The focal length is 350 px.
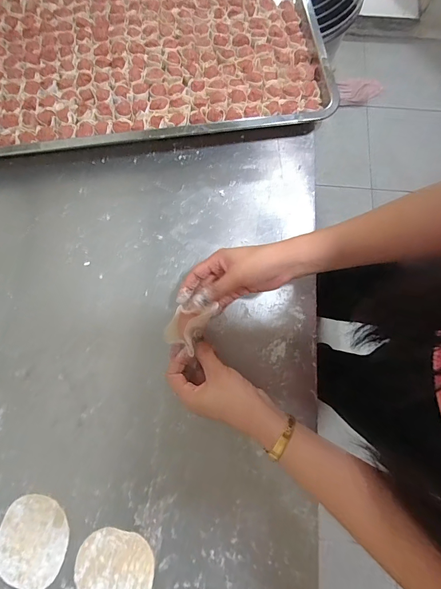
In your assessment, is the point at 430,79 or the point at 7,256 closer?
the point at 7,256

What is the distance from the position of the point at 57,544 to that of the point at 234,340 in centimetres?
30.0

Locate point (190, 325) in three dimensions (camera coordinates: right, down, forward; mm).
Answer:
(-35, 34, 414)

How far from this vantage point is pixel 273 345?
473 mm

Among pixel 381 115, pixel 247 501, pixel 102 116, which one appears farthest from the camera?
pixel 381 115

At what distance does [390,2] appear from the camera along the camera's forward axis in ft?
4.607

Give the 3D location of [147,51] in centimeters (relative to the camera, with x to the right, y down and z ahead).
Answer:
(-11.9, -39.3, 51.3)

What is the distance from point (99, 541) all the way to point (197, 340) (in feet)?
0.817

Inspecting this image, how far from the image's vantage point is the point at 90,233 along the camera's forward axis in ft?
1.609

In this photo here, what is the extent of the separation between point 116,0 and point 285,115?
1.210 ft

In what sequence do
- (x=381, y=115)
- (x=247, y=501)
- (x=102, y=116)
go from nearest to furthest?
1. (x=247, y=501)
2. (x=102, y=116)
3. (x=381, y=115)

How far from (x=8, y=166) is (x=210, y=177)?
304mm

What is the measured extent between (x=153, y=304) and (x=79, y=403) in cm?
15.1

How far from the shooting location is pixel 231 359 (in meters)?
0.468

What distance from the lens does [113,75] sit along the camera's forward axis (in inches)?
19.77

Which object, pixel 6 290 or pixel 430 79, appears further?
pixel 430 79

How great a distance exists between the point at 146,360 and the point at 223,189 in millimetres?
265

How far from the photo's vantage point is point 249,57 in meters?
0.513

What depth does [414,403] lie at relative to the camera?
1.163m

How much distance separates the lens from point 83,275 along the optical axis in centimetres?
47.8

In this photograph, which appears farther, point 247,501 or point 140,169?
point 140,169

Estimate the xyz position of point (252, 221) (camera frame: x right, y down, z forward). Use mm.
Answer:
(46, -109, 504)

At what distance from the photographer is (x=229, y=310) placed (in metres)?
0.476
